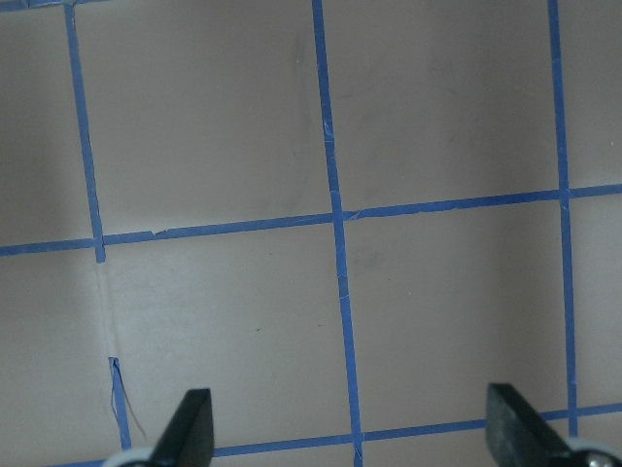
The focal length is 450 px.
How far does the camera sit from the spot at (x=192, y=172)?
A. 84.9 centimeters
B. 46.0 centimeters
B
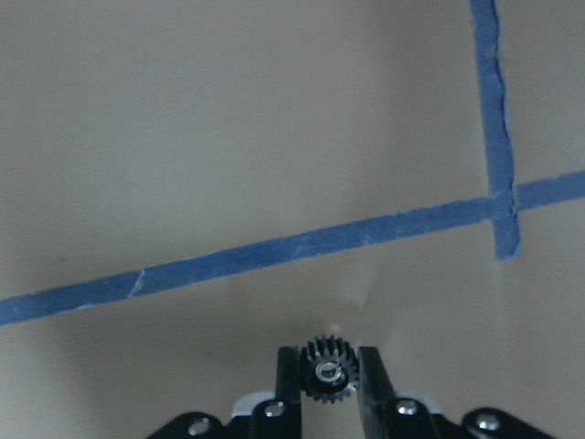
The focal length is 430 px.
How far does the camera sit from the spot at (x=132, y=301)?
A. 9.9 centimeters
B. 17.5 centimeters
B
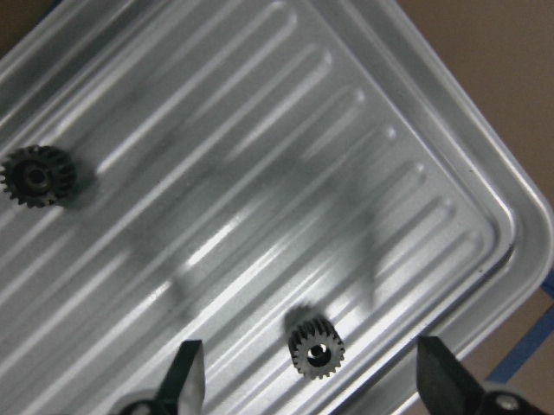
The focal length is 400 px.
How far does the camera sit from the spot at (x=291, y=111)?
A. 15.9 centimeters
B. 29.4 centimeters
A
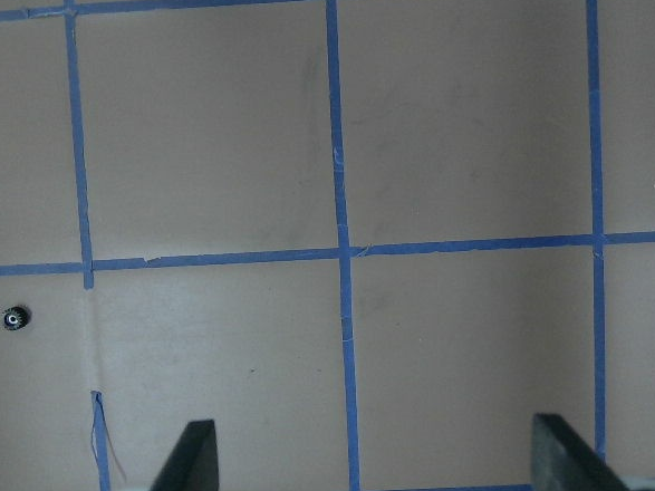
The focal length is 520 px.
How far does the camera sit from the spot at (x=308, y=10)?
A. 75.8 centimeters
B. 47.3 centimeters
B
